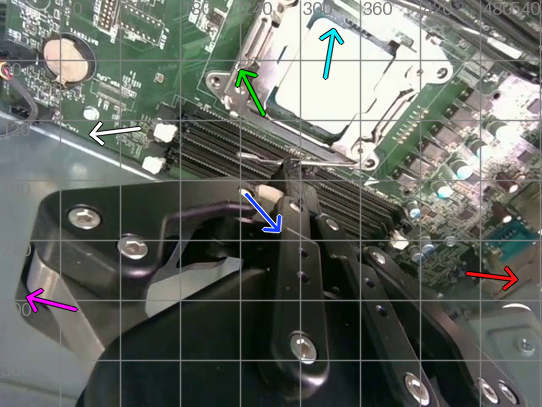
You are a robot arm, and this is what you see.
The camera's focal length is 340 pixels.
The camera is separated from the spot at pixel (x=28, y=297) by seven centimetres.
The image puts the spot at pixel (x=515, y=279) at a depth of twenty centimetres.
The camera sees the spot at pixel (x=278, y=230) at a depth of ten centimetres.
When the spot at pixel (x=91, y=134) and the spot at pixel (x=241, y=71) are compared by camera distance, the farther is the spot at pixel (x=91, y=134).
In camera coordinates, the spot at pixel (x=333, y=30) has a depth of fourteen centimetres.
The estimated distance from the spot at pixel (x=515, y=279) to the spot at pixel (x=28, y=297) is twenty-four centimetres.
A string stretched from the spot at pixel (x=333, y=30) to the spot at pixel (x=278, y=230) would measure ten centimetres.
